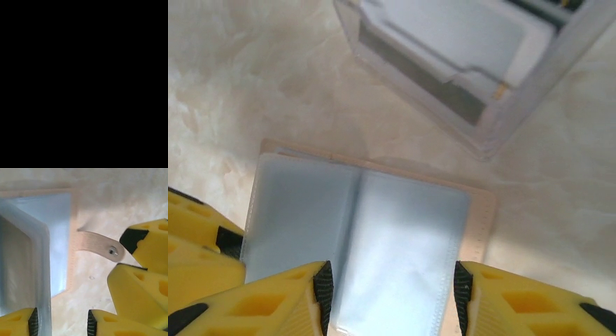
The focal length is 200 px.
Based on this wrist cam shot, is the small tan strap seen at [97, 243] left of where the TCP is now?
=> No.
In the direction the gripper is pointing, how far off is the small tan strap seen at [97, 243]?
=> Roughly 11.1 centimetres.
